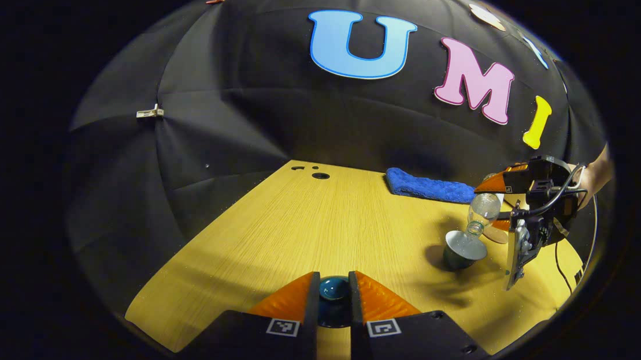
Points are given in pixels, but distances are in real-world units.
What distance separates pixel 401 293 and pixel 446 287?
0.240 ft

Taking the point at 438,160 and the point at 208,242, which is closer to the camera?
the point at 208,242

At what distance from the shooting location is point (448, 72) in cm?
38.3

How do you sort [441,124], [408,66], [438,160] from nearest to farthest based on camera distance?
[408,66]
[441,124]
[438,160]

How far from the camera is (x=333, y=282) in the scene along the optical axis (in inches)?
4.70

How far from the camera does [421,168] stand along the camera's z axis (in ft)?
1.90

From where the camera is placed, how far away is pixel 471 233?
203 millimetres

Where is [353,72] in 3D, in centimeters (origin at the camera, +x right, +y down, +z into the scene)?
(8.9, -35.5, 44.7)

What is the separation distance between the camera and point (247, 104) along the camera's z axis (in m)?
0.54

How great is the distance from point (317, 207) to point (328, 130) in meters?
0.32

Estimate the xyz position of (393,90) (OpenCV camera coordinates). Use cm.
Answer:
(21.4, -31.2, 46.5)

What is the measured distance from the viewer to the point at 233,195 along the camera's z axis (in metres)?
0.64

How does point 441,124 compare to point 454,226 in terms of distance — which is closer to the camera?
point 454,226

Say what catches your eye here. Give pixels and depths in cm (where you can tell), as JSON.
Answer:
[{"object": "folded blue towel", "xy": [429, 186], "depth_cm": 52.2}, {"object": "dark blue teacup lid", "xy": [334, 290], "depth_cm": 11.2}, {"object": "bottle", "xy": [482, 210]}, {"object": "wooden table", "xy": [307, 227], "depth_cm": 30.4}]

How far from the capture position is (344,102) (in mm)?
514

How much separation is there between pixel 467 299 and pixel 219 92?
2.756 feet

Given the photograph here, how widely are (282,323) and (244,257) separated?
0.18 m

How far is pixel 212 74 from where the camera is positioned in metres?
0.46
